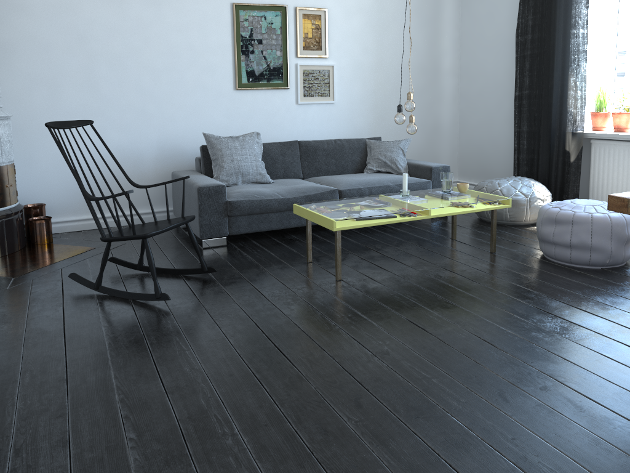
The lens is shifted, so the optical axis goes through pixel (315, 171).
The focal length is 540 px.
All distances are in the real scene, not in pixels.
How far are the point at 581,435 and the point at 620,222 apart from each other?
79.8 inches

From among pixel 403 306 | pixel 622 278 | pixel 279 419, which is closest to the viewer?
pixel 279 419

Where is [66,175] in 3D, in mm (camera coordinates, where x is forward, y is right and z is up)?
(4682, -2151, -29)

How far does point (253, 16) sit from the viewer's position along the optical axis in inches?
206

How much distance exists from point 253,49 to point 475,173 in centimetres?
292

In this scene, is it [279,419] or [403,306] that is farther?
[403,306]

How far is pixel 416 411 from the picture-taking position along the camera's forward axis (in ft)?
6.33

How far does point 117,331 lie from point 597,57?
15.8ft

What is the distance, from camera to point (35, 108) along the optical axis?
453cm

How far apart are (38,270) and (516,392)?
309 centimetres

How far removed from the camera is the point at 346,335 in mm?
2558

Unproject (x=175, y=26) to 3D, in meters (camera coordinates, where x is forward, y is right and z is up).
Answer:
(4.94, -1.27, 1.33)

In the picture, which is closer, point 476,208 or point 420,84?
point 476,208

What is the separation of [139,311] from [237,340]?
0.68 meters

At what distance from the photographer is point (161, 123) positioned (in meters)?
4.98

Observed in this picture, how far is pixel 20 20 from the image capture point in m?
4.41

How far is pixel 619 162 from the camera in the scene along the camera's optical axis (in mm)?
4670

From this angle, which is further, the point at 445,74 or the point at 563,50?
the point at 445,74

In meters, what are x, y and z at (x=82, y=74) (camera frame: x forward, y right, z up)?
(4.65, -1.99, 0.84)

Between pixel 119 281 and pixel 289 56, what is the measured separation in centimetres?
292

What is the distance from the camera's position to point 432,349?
7.87ft

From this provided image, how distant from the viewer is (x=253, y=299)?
3048 mm

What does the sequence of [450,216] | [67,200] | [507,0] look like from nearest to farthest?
[67,200]
[450,216]
[507,0]
